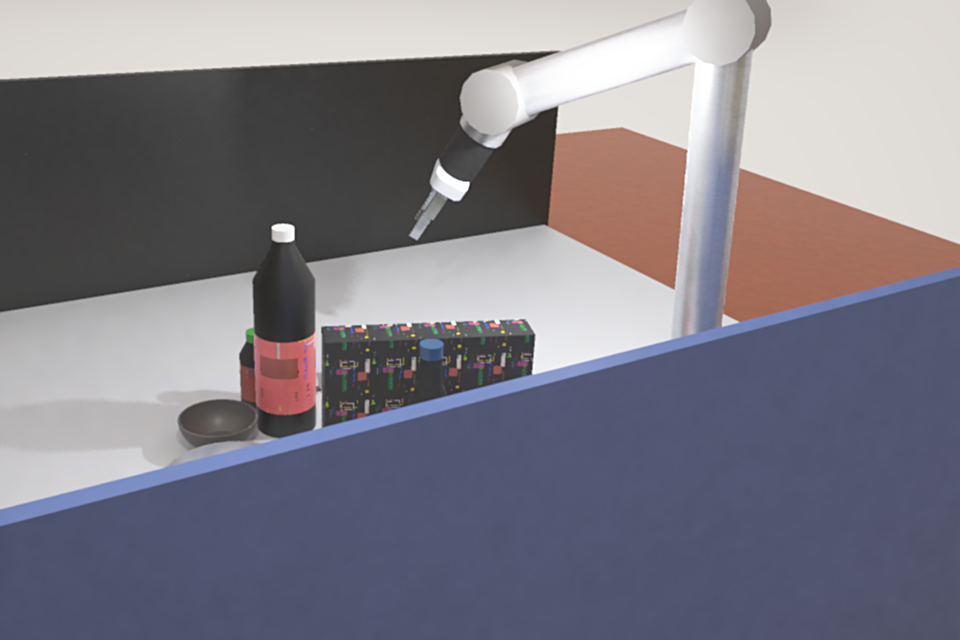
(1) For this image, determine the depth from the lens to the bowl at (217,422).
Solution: 1.53m
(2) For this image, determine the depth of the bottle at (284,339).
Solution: 1.46m
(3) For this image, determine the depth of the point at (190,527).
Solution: 0.76m
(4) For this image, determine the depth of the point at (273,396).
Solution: 1.49m
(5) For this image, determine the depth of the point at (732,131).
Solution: 1.43m
